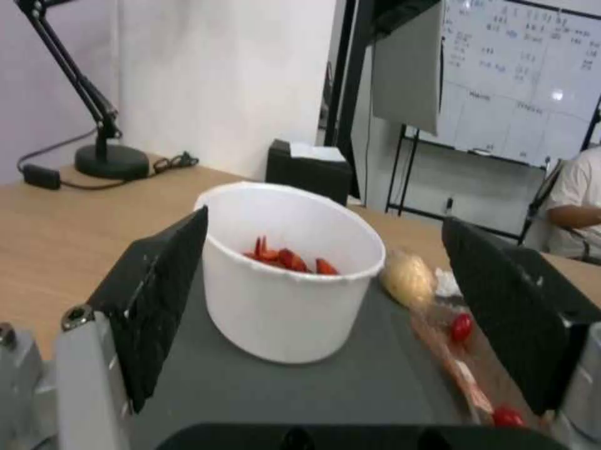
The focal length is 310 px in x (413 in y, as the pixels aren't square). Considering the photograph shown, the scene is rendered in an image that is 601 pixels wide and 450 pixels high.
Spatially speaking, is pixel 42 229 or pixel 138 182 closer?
pixel 42 229

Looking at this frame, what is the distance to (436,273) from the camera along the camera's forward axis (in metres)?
0.527

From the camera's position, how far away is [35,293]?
34.2 cm

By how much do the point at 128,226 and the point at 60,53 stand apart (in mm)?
343

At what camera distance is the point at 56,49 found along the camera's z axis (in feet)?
1.967

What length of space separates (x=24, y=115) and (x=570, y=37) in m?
3.611

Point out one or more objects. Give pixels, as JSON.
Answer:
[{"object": "bowl", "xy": [291, 268]}]

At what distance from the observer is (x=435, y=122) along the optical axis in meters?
1.720

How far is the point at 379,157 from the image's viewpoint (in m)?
3.009

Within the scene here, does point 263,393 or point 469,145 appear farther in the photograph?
point 469,145

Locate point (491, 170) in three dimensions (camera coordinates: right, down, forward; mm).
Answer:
(1882, -412, 2998)

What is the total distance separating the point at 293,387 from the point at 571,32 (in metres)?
3.472

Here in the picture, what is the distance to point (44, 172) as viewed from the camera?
540mm

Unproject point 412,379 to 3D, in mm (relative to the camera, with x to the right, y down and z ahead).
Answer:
(128, 132, 348)

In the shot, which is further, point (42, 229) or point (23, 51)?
point (23, 51)

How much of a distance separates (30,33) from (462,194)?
3.290 meters

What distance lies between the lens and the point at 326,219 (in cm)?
46.1

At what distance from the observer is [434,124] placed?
1729mm
